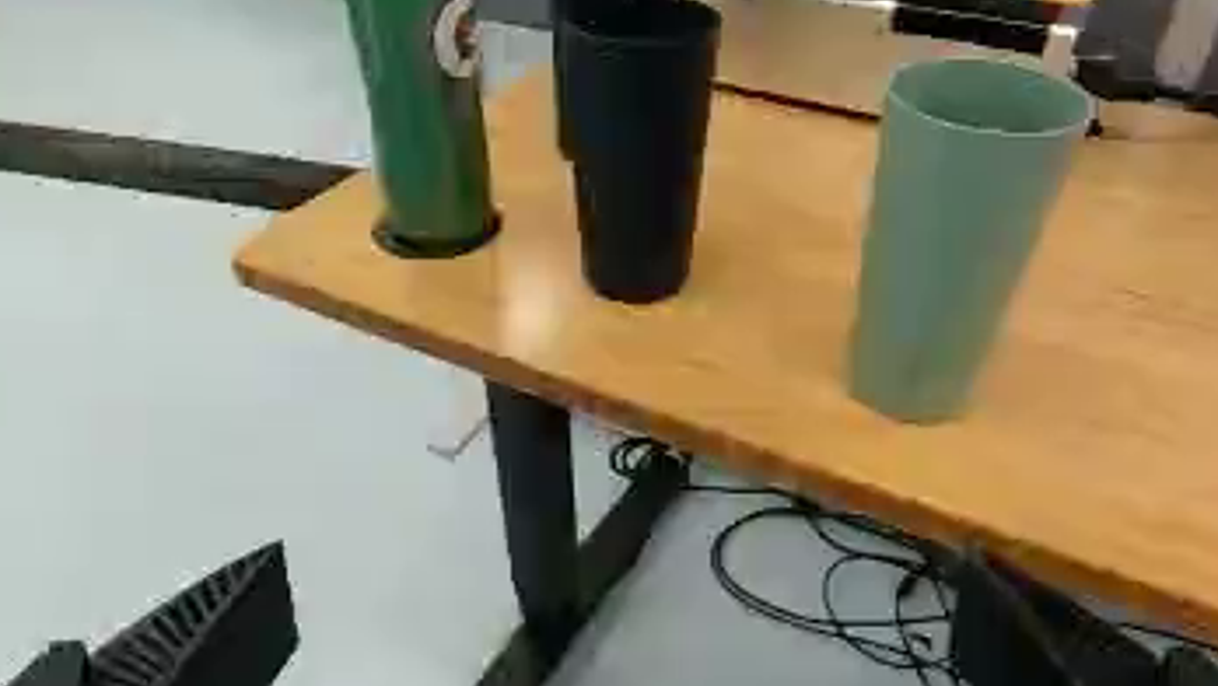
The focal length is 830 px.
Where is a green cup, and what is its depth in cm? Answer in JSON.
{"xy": [981, 134], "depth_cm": 33.4}
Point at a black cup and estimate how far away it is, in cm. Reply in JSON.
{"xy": [638, 61], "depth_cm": 42.1}
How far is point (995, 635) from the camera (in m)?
0.162
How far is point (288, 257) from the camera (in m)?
0.566
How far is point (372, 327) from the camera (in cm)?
53.1
